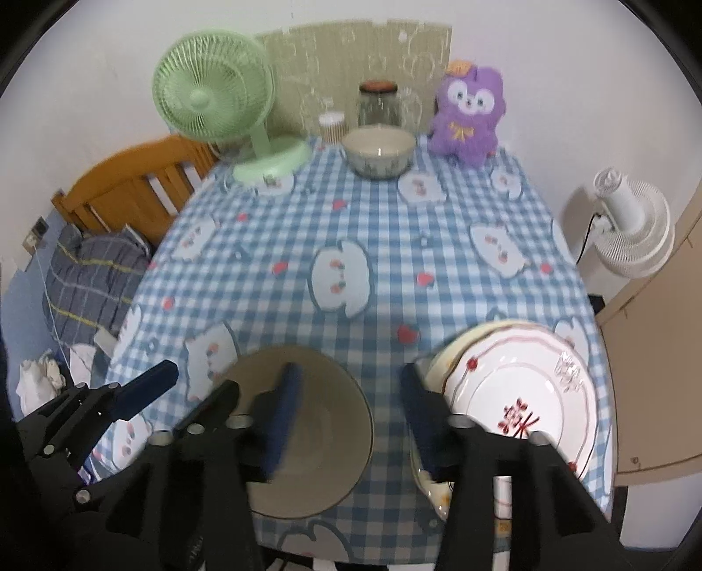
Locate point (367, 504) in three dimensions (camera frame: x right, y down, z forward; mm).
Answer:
(17, 188, 199)

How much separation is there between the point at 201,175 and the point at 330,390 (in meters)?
0.69

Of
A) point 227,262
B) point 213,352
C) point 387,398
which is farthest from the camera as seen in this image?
point 227,262

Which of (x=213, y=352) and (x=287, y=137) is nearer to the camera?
(x=213, y=352)

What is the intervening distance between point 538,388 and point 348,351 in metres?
0.20

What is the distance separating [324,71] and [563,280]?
577 millimetres

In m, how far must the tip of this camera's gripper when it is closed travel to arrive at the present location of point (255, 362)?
0.10

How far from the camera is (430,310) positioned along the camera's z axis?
296 millimetres

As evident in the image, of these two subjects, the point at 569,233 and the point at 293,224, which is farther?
the point at 569,233

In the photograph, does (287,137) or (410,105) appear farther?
(287,137)

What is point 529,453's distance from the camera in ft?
0.19

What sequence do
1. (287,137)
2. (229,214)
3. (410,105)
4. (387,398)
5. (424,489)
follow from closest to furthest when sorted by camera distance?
(424,489)
(387,398)
(229,214)
(410,105)
(287,137)

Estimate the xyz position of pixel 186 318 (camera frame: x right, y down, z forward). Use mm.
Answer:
(-220, 23, 320)

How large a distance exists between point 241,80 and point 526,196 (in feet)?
1.63

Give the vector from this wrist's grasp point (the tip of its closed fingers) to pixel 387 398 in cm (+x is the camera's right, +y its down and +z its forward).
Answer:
(3.6, 5.8, 12.3)

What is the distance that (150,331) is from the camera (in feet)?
1.03

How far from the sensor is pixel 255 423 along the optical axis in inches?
3.04

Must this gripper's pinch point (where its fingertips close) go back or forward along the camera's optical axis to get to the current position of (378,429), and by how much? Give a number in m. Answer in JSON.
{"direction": "forward", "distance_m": 0.108}

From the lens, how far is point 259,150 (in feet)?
1.52

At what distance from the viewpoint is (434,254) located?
338mm

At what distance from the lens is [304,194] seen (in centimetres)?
42.7

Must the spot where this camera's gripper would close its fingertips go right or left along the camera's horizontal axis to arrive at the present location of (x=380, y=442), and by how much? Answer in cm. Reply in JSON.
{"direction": "right", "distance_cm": 2.8}

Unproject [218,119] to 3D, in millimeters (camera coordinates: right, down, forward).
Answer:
(-199, -278, 309)

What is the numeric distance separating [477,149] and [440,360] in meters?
0.42

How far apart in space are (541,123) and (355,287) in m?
0.60

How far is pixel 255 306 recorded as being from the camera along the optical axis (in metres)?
0.32

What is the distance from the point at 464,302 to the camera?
29.5 cm
